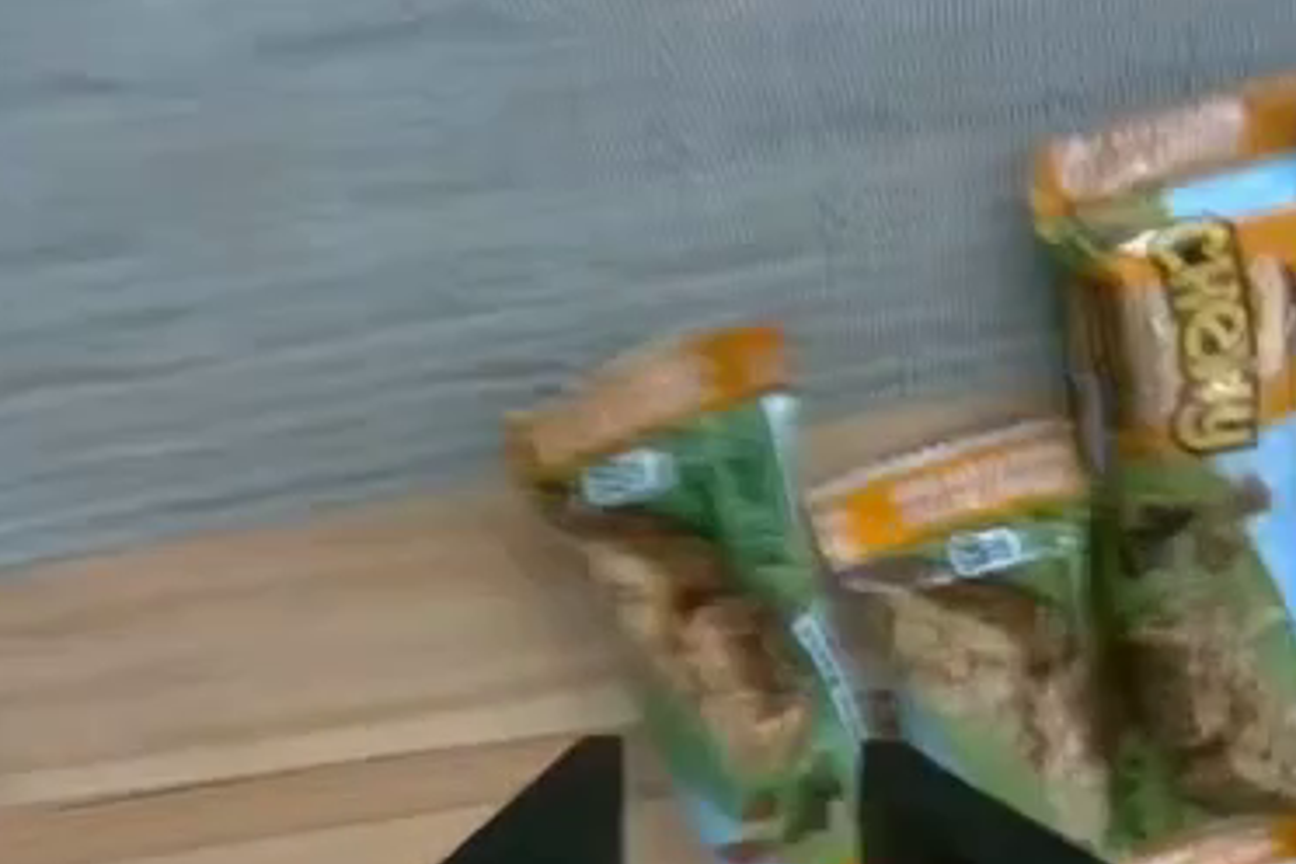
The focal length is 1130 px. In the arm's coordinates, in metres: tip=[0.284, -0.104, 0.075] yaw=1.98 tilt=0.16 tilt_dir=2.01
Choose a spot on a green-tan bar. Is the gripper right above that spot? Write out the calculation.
Green-tan bar: at (736, 677)
Going straight down, the gripper lands at: (656, 597)
Error right in the image ~ 0.011 m
Error up in the image ~ -0.011 m
Image right, in the arm's axes = (cos(yaw), sin(yaw)) = (cos(1.98), sin(1.98)) = (-0.398, 0.917)
Image up, in the arm's axes = (-sin(yaw), cos(yaw)) = (-0.917, -0.398)
Move = error right * image right + error up * image up = 0.011 * (-0.398, 0.917) + (-0.011) * (-0.917, -0.398) = (0.006, 0.014) m
New position = tip + move = (0.284, -0.104) + (0.006, 0.014) = (0.290, -0.090) m
Length of the move = sqrt(0.006**2 + 0.014**2) = 0.015 m
Lined up (within 0.02 m)? 0.015 < 0.02, so yes
